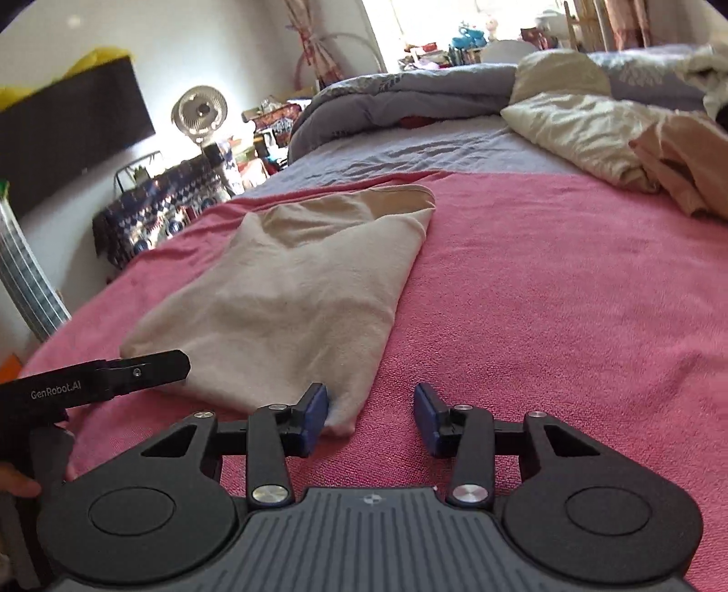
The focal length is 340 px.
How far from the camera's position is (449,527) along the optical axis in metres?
0.047

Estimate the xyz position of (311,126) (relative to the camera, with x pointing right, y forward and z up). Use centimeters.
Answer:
(-19.6, 97.6, 61.1)

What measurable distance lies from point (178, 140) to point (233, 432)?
1952mm

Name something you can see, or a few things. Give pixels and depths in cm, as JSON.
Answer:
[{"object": "pink terry blanket", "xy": [568, 291], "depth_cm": 18.2}]

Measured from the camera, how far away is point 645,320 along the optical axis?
0.138 metres

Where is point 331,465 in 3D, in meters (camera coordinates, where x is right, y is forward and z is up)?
(-0.020, 0.154, -0.073)

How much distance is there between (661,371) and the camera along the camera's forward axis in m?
0.113

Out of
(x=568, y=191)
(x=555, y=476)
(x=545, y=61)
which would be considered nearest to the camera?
(x=555, y=476)

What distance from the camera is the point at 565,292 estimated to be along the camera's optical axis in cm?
18.3

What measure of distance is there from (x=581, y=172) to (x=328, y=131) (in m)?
0.851

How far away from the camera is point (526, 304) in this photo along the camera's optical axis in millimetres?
191

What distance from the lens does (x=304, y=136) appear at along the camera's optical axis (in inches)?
39.49

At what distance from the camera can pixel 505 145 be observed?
46.0 cm

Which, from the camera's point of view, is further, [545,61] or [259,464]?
[545,61]

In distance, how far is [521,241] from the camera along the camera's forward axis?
24.6cm

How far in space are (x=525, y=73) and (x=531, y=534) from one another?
2.737 feet

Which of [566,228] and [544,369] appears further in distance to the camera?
[566,228]

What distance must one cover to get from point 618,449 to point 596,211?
0.698 ft
